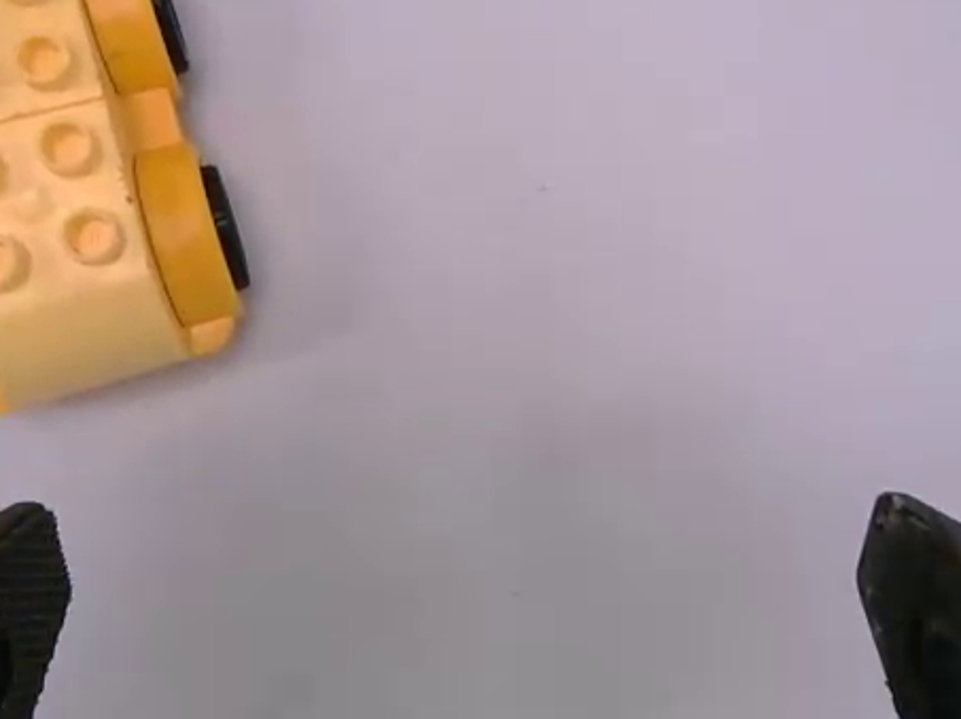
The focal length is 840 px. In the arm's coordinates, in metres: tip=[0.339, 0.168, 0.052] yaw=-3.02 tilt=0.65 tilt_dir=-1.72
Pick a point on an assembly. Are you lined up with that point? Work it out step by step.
Assembly: pixel (39, 147)
Where the gripper would land if lowered straight down: (383, 468)
Error right in the picture ≈ -0.061 m
Error up in the picture ≈ 0.058 m
Picture right, in the arm's axes = (cos(yaw), sin(yaw)) = (cos(-3.02), sin(-3.02)) = (-0.993, -0.121)
Picture up, in the arm's axes = (-sin(yaw), cos(yaw)) = (0.121, -0.993)
Move = error right × picture right + error up × picture up = -0.061 × (-0.993, -0.121) + 0.058 × (0.121, -0.993) = (0.068, -0.050) m
New position = tip + move = (0.339, 0.168) + (0.068, -0.050) = (0.407, 0.118) m
Distance to move = √(0.068² + (-0.050)²) = 0.084 m
Lined up (within 0.02 m)? 0.084 ≥ 0.02, so no
